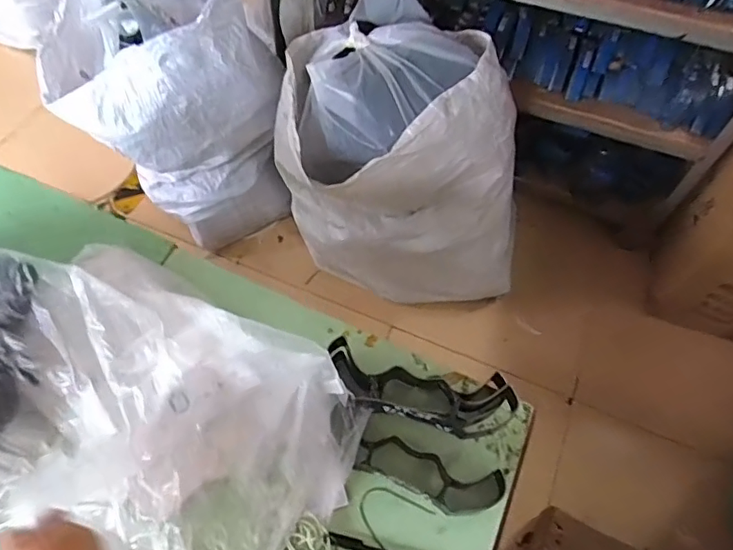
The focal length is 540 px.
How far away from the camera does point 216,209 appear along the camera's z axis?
4.900ft

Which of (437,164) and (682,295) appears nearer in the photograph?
(437,164)

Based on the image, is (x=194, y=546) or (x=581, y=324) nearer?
(x=194, y=546)

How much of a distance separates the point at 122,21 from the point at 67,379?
0.97 metres

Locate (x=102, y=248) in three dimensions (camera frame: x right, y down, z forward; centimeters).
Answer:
(-36.5, -3.7, 73.0)

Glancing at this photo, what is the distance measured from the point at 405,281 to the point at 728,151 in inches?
31.64

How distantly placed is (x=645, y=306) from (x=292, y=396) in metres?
1.28

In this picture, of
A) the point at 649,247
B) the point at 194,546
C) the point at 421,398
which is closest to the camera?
the point at 194,546

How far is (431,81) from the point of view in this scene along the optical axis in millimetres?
1165

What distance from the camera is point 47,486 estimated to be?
1.867ft

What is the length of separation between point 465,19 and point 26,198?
108.5 cm

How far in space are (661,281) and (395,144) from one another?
87.9cm

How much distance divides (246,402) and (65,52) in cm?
127.8

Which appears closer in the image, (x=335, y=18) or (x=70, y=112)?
(x=70, y=112)

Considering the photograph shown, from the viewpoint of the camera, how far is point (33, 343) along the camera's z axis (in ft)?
2.01

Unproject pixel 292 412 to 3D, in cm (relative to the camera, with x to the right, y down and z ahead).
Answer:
(-8.3, 15.2, 60.5)

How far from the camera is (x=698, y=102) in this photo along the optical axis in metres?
1.24

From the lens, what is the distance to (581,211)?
1.56 metres

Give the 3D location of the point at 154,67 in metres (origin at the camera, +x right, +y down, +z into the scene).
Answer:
(-0.486, -0.476, 1.202)

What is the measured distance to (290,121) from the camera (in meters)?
1.22

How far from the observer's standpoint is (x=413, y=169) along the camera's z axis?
4.069ft

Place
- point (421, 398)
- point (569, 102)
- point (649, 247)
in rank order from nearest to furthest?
1. point (421, 398)
2. point (569, 102)
3. point (649, 247)

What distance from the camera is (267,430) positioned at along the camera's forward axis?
61.2 cm
